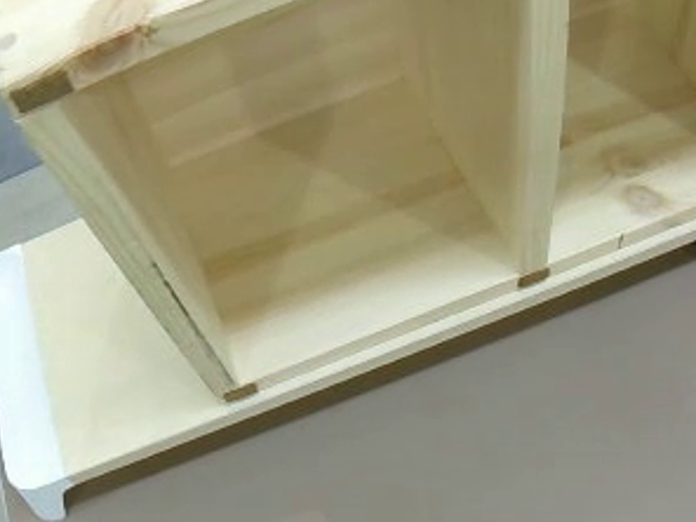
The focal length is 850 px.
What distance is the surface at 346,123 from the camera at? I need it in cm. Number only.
58.7
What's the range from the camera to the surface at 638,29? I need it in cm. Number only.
58.9
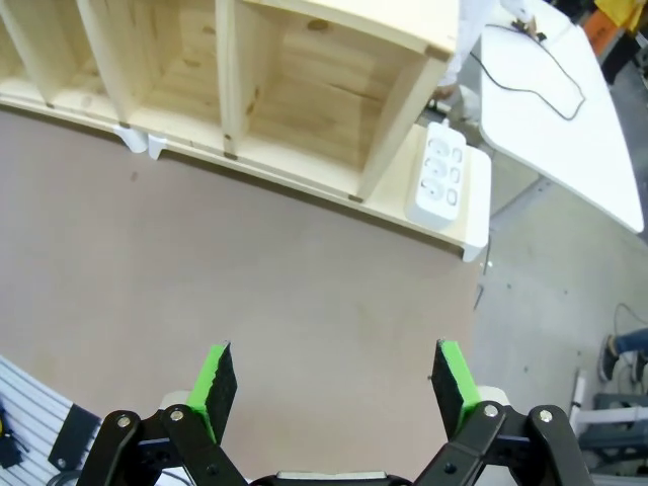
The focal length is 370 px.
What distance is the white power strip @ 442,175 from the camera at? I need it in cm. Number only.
52.4
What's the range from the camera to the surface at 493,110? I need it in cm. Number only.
75.9
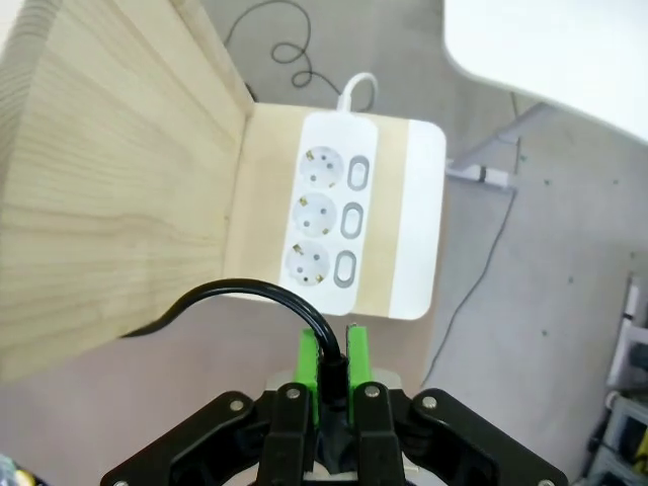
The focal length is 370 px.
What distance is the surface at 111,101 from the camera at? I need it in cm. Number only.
13.6
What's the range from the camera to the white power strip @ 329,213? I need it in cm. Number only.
31.4
